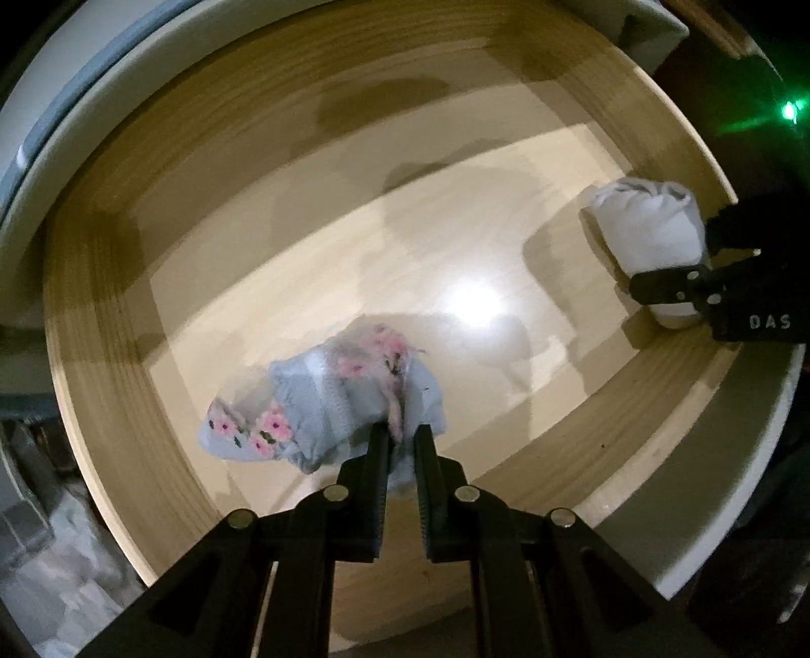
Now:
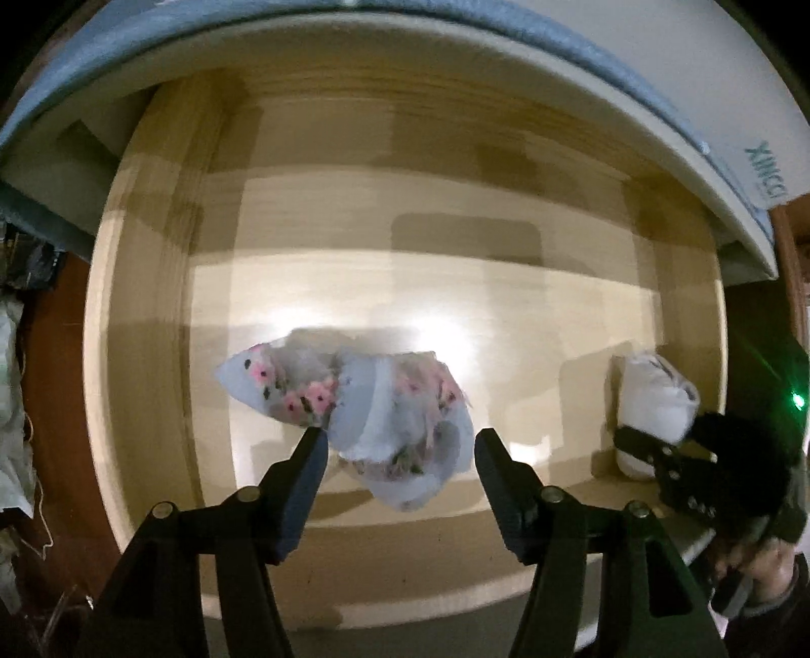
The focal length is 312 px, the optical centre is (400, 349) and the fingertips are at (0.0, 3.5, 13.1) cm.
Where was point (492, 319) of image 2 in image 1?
[414, 250]
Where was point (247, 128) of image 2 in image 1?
[131, 239]
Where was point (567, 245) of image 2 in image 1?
[457, 133]
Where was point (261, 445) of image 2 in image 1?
[265, 488]
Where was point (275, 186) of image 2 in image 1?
[171, 267]
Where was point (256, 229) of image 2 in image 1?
[176, 308]
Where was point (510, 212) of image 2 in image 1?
[380, 142]
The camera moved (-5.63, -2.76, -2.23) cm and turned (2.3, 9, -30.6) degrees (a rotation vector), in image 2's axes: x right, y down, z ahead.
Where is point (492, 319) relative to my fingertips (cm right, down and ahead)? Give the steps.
Match in image 1: (414, 250)
Lens distortion: small
Without the rotation = (414, 250) rotated by (-2.3, -9, 30.6) degrees = (412, 272)
Disparity in x = 412 - 492 = -80 px
Pixels from centre = 412 - 400 = 12 px
Depth = (focal length × move right - pixels from centre × move ahead) / disparity = (312 × (-5.63) - 12 × (-2.23)) / (-80) = (-1756.56 - (-26.76)) / (-80) = -1729.8 / (-80) = 21.6 cm
Right of the camera ≈ 6.7 cm
Down from the camera ≈ -2.1 cm
Offset = (right, down, depth) - fingertips = (6.7, -2.1, 21.6) - (0.0, 3.5, 13.1) = (6.7, -5.6, 8.5) cm
Between the fingers? no
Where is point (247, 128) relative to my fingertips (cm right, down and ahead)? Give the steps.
Match in image 1: (131, 239)
Lens distortion: too large to triangulate
Depth by eye ≈ 17.3 cm
Right of the camera ≈ -11.7 cm
Down from the camera ≈ -17.0 cm
Offset = (right, down, depth) - fingertips = (-11.7, -17.0, 17.3) - (0.0, 3.5, 13.1) = (-11.7, -20.5, 4.2) cm
Between the fingers? no
